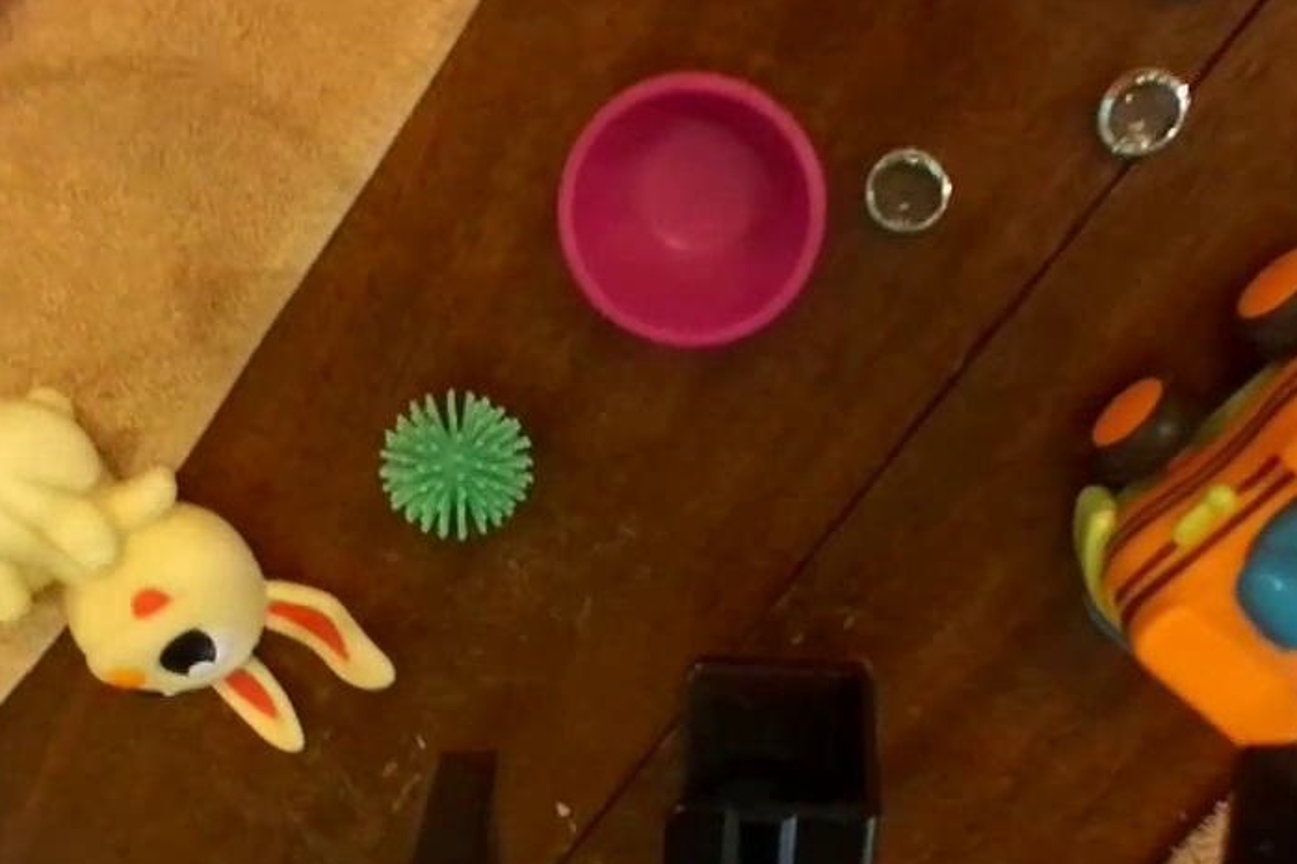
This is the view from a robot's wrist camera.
**How broad is the magenta bowl? Answer in a sentence.**
The span of the magenta bowl from edge to edge is 6.0 centimeters.

**Range to the magenta bowl? Answer in a sentence.**
The camera sees the magenta bowl at a depth of 33.1 centimeters.

**Please estimate how far the magenta bowl near [692, 210] lies from the dark wooden table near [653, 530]. Answer in a sentence.**
Measured in 3D, the distance from the magenta bowl to the dark wooden table is 9.3 centimeters.

